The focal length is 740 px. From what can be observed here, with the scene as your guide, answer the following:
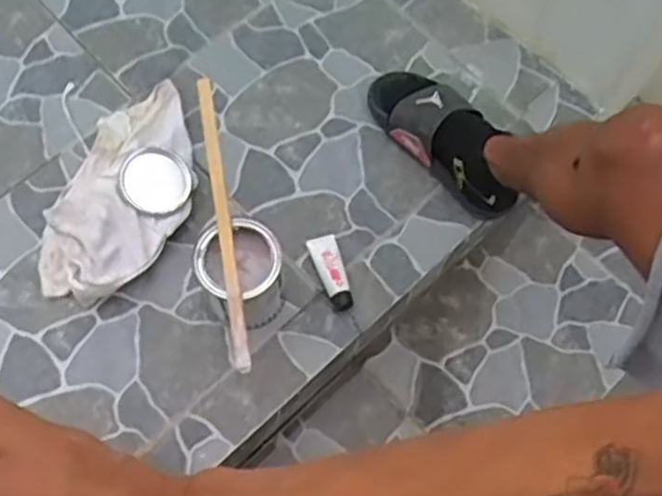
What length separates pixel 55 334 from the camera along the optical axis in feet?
3.05

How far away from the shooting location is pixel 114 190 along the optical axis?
3.054ft

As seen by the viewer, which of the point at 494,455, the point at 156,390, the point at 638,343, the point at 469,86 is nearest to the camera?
the point at 494,455

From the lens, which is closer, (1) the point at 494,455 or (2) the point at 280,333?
(1) the point at 494,455

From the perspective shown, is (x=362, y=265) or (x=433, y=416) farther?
(x=433, y=416)

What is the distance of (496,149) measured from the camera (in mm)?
844

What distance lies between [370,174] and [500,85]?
23.0 cm

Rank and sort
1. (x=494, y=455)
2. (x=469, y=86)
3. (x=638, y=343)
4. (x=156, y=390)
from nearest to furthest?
(x=494, y=455)
(x=638, y=343)
(x=156, y=390)
(x=469, y=86)

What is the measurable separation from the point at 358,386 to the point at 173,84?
0.50 metres

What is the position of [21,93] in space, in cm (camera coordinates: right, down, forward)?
(-43.4, -21.6, 104.2)

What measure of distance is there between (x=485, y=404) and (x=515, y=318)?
0.452 ft

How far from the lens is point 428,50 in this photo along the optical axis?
104.6 centimetres

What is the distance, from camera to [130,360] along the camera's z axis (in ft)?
3.01

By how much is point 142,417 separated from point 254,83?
1.579ft

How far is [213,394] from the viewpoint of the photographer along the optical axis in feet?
2.97

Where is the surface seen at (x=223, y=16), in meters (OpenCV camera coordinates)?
(-0.155, -0.332, 1.070)

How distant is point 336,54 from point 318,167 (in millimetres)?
174

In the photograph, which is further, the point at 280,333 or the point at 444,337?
the point at 444,337

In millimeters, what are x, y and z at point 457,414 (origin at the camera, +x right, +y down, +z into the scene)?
(185, 243, 1069)

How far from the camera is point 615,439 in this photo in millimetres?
315

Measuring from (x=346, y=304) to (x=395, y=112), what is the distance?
25.7cm

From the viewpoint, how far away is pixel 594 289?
1.13 metres

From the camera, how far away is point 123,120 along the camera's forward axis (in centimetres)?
100.7
